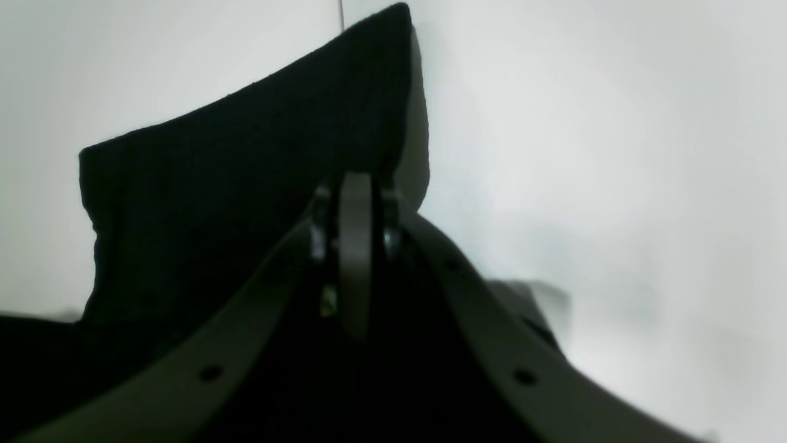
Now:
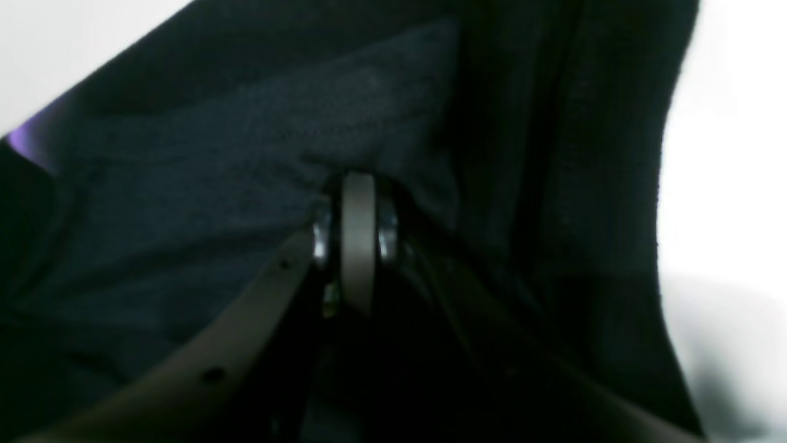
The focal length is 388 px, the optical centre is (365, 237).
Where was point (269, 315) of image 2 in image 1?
on the gripper
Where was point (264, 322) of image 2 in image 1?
on the gripper
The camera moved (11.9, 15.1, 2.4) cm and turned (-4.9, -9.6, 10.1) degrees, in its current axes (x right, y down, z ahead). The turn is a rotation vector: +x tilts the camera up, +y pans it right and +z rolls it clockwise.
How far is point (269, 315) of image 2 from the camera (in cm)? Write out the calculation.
In image 1: it moves with the camera, so can't triangulate
Depth ≈ 7.0 cm
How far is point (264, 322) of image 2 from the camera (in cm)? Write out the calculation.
In image 1: it moves with the camera, so can't triangulate
Depth ≈ 6.8 cm
